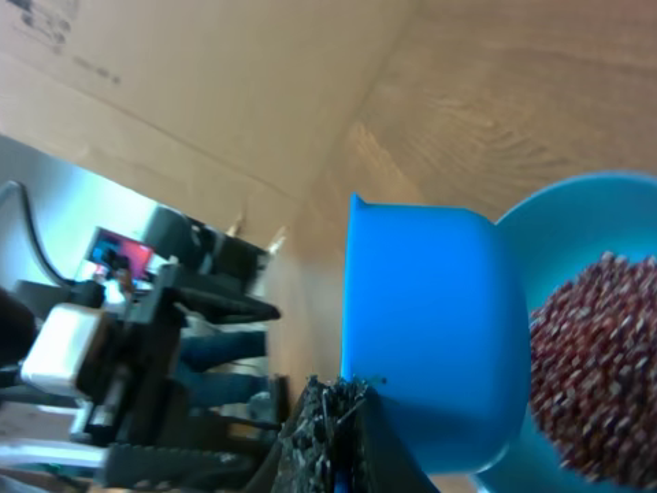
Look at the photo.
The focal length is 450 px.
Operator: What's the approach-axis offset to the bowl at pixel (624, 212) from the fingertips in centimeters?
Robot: 14.9
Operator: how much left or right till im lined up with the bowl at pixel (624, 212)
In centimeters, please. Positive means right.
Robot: 14.4
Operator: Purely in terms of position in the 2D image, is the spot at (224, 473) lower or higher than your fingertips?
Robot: lower
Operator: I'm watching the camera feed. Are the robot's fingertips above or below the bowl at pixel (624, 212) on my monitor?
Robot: below
